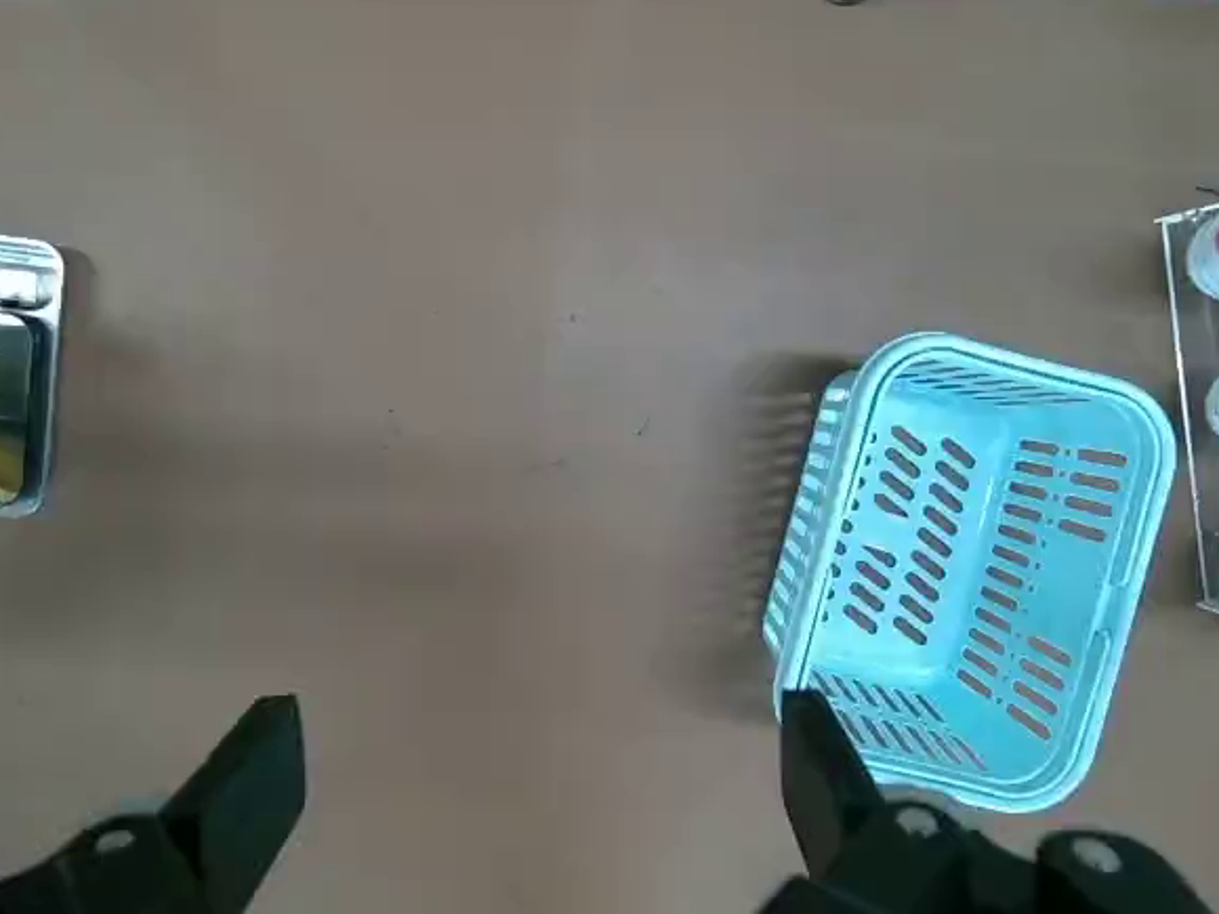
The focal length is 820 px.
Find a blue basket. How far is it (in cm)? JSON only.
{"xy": [984, 484], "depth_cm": 63.6}
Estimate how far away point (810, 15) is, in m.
0.623
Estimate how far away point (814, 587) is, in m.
0.490
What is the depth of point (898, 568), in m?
0.638
